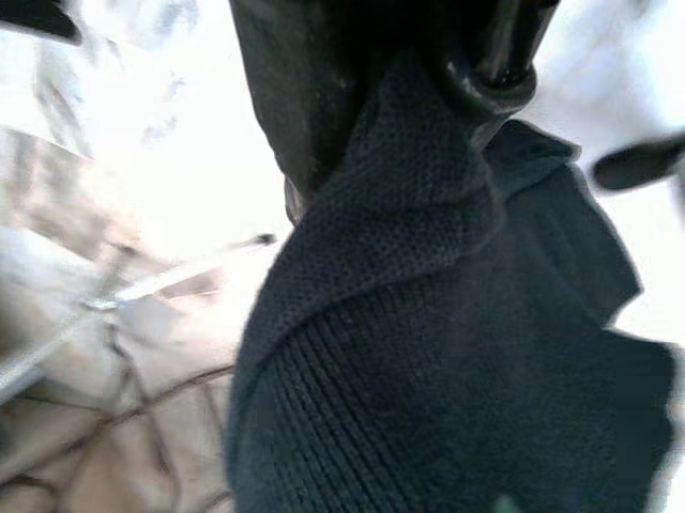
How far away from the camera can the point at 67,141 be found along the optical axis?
1035 millimetres

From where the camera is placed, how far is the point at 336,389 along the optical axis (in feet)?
0.186

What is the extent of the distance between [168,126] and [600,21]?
82.0 cm

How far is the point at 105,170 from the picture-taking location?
1028mm

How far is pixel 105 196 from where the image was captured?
1.058 meters

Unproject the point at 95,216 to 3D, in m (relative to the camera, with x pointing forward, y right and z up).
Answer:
(1.095, -0.637, 0.122)

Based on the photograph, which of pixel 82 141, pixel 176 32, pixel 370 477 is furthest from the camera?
pixel 82 141

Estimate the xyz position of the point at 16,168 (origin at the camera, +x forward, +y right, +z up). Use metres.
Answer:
(1.127, -0.868, 0.254)

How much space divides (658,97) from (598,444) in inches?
29.27

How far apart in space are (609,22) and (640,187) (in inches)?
9.95

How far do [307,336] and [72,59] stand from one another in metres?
1.170

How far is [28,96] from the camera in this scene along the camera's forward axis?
1024 mm

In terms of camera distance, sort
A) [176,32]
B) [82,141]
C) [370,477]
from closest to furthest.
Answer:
[370,477] → [176,32] → [82,141]

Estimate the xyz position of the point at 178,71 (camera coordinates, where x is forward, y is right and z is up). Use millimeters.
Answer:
(876, -340, 398)

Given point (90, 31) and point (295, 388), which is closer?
point (295, 388)

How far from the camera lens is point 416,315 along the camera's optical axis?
0.193 ft

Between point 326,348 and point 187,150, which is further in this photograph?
point 187,150

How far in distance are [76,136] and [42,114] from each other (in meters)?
0.107

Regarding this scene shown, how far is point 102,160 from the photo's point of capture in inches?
40.19

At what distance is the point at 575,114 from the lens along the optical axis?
683 mm

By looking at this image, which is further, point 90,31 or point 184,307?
point 184,307

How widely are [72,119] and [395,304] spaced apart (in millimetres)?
1202

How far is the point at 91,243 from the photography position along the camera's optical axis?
3.736 ft
